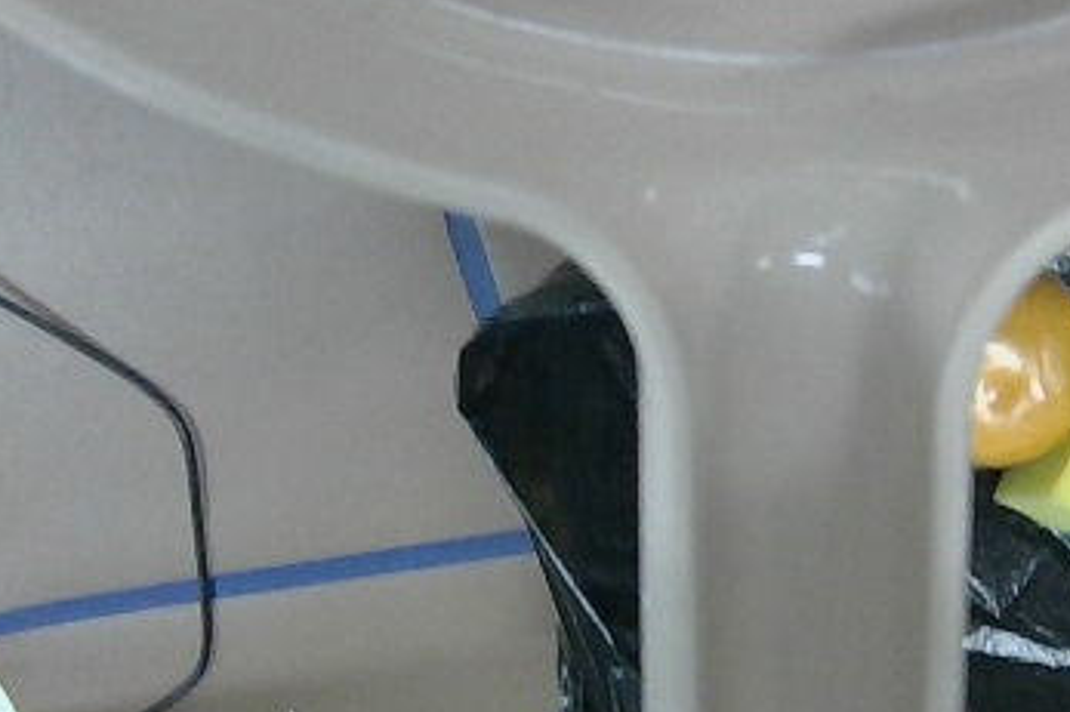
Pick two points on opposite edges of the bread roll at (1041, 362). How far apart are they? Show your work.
Real size ~ 5.3 cm
Edge pixels: (1017, 468), (1060, 285)
Size in pixels = sqrt((1060 - 1017)**2 + (468 - 285)**2) = 188 px
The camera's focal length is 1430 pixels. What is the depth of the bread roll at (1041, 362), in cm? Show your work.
Distance from the camera = focal length * real size / size in pixels = 1430 * 5.3 / 188 = 40.3 cm
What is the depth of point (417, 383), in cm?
44.2
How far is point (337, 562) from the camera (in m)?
0.473
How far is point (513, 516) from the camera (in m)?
0.456
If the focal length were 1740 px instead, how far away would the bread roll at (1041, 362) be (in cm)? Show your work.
Distance from the camera = focal length * real size / size in pixels = 1740 * 5.3 / 188 = 49.1 cm
